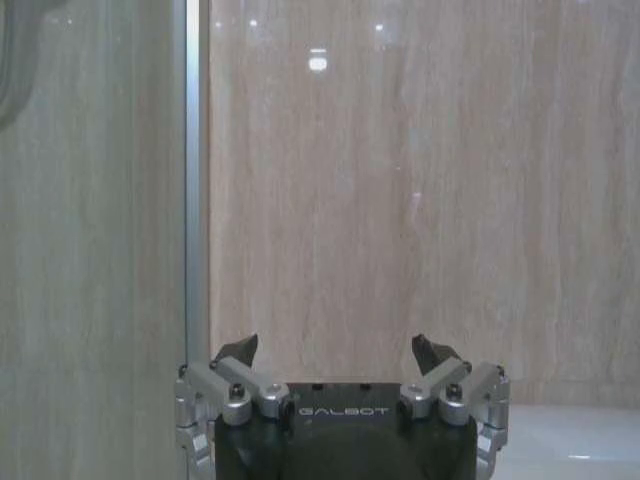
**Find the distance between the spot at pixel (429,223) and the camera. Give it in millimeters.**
586 millimeters

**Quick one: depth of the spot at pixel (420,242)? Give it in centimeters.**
58.5 centimeters

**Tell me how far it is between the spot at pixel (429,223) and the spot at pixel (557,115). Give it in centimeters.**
27.9 centimeters

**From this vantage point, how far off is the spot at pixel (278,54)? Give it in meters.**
0.580 meters

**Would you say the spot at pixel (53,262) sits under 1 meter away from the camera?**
yes

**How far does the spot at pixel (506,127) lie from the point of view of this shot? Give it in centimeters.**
58.6 centimeters

